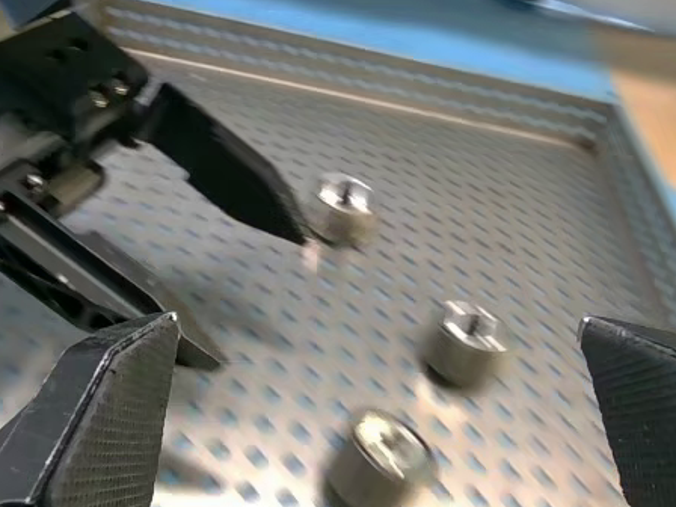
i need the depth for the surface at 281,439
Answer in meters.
0.234
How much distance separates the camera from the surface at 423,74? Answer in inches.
18.6
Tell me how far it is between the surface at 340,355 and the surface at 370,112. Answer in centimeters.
25.0
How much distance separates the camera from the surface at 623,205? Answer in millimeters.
433
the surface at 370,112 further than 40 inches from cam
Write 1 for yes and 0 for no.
0
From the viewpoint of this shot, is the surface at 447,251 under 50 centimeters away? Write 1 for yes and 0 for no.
1
